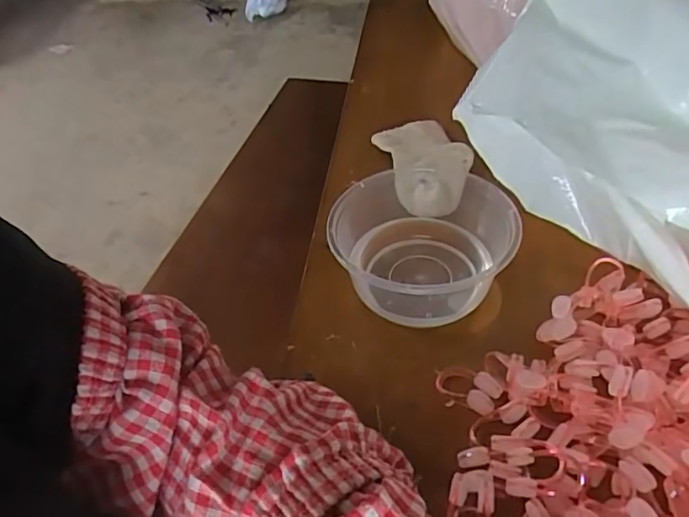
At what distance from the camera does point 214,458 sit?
0.242 m

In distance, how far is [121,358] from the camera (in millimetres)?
242

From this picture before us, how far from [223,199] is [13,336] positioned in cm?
69.2

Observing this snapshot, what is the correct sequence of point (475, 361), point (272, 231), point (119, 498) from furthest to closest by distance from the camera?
point (272, 231), point (475, 361), point (119, 498)

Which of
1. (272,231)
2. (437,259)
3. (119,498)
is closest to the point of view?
(119,498)

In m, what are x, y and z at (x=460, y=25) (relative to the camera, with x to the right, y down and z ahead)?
(0.118, -0.237, 0.559)

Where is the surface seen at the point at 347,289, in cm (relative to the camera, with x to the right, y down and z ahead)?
(0.2, 2.1, 37.4)

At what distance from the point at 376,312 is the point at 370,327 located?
0.011 m

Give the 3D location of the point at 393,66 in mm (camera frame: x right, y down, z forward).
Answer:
(54, -213, 605)

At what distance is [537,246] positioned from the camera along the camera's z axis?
380mm

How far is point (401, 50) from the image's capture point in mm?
601

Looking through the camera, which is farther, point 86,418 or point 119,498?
point 119,498

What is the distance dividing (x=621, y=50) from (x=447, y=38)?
0.329 metres

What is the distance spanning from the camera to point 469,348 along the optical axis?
345 millimetres

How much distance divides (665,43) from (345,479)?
26.7 cm

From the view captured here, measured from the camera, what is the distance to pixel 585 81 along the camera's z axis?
29.8 centimetres

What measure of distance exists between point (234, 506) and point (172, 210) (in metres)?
1.395

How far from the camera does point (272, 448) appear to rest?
0.242 metres

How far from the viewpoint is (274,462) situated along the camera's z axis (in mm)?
236

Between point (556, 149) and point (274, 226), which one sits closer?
point (556, 149)

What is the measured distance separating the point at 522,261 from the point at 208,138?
1541 millimetres

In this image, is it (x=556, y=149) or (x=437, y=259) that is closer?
(x=556, y=149)

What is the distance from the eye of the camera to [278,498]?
0.224 metres
